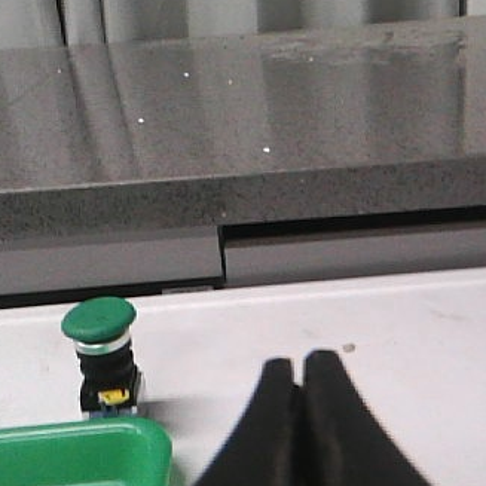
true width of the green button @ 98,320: 3.7 centimeters
